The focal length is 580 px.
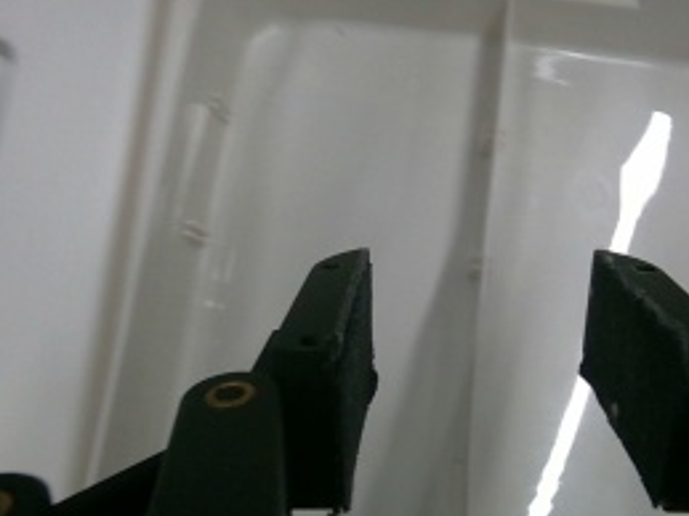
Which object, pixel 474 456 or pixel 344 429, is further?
pixel 474 456

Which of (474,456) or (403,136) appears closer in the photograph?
(474,456)

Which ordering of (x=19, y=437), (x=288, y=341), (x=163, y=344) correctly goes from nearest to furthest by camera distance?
(x=288, y=341)
(x=19, y=437)
(x=163, y=344)

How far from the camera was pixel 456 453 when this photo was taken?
16.0 centimetres

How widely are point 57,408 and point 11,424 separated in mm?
11

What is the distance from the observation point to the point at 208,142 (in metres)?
0.178

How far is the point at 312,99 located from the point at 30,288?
93mm

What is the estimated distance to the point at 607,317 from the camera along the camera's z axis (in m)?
0.090

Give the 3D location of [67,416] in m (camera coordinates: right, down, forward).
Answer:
(-0.064, 0.037, 0.145)

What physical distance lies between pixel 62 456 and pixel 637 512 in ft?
0.487

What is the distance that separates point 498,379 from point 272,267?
0.074 m

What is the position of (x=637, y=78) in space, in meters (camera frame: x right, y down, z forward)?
(0.094, -0.058, 0.174)

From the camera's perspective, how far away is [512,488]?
0.156m

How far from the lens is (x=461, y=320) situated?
0.546ft

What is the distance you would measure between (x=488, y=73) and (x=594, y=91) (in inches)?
1.36

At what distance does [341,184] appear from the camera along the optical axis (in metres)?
0.178

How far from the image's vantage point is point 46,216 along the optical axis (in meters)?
0.155

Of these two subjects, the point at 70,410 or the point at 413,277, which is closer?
the point at 70,410

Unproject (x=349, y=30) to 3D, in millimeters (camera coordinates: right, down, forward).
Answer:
(2, -73, 188)

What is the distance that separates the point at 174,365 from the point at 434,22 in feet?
0.426

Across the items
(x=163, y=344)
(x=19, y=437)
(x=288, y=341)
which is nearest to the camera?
(x=288, y=341)

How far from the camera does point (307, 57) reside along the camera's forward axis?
188mm

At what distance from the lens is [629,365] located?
3.24 inches
